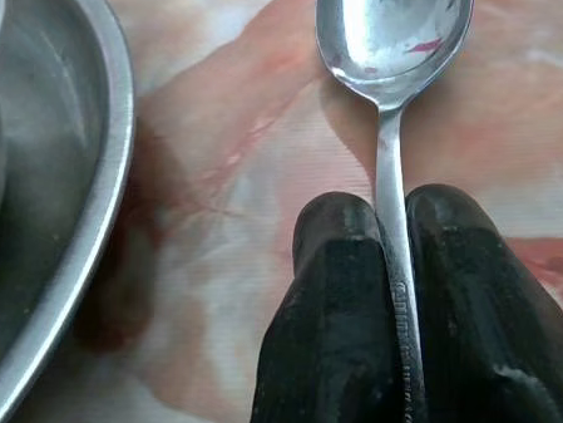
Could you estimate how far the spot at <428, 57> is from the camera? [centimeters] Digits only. 11.4
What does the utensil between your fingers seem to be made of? Shiny metal, probably stainless steel
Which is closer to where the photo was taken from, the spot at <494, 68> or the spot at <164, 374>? spot at <164, 374>
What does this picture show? My two black gripper fingers are on either side of a spoon's handle, above a pinkish patterned surface with part of a round dish at the left.
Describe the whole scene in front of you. A shiny spoon points away from me, its handle running between my two dark gripper fingers. Beneath it is a surface with a blurry pattern of pink, reddish and whitish patches. At the left edge, part of a grey dish with a raised, curved rim is in view.
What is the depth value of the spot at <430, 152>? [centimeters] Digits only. 11.8
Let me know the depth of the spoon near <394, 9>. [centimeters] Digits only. 11.8
